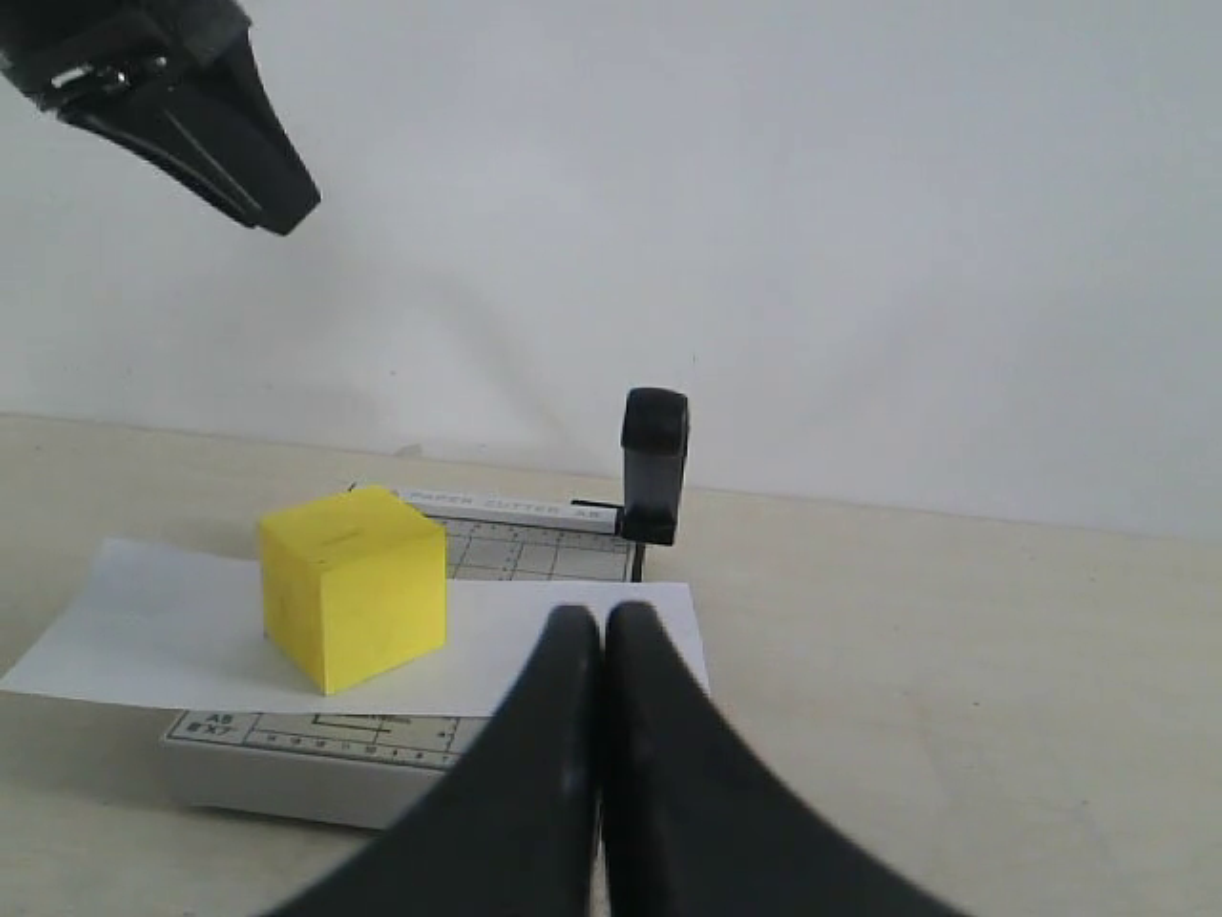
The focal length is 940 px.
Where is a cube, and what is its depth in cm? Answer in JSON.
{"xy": [354, 558], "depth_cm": 39.7}
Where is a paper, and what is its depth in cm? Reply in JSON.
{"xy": [163, 625], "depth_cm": 44.6}
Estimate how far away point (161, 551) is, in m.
0.49
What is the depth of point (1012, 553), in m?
0.64
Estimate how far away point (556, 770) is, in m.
0.08
